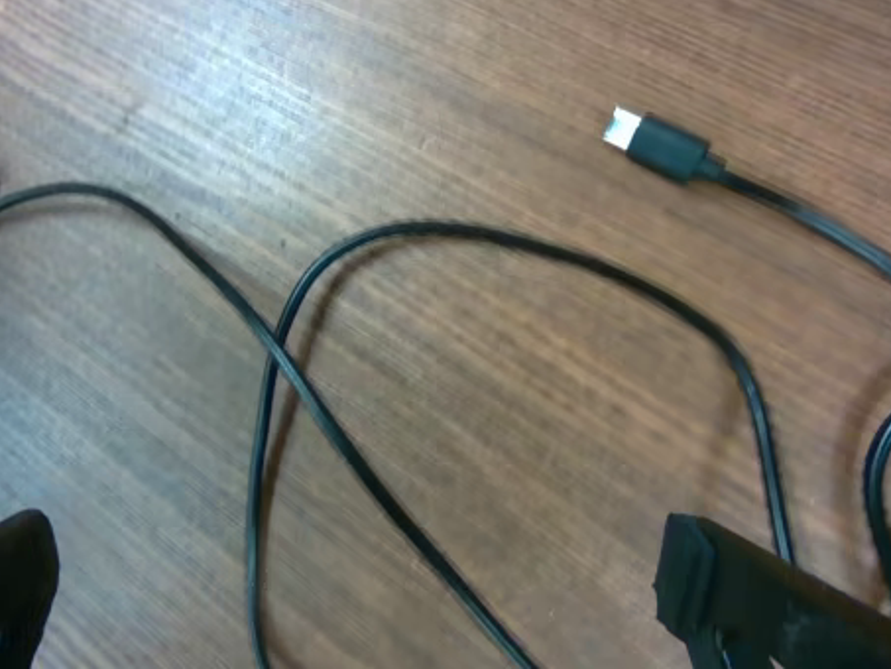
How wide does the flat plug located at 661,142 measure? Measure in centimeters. 1.1 cm.
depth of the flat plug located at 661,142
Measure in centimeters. 14.5 cm.
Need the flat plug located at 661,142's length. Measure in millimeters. 28 mm.
